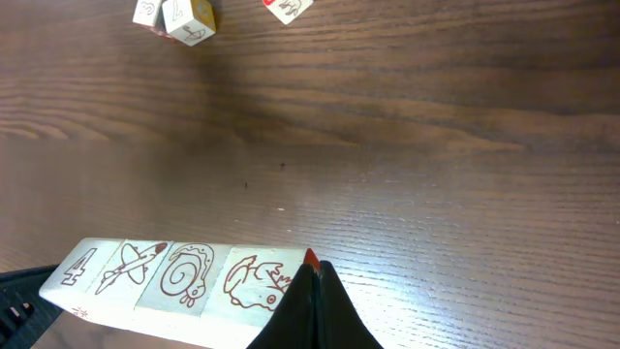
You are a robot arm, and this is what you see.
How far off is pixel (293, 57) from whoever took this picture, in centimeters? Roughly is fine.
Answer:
25 centimeters.
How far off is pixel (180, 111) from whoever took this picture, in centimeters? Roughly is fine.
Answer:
29 centimeters.
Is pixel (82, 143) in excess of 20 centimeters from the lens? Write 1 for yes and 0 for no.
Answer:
1
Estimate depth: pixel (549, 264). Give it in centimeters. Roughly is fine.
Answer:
18 centimeters.
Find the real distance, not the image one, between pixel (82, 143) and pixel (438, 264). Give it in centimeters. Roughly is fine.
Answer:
38 centimeters.
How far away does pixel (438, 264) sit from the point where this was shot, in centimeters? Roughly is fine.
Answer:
20 centimeters.
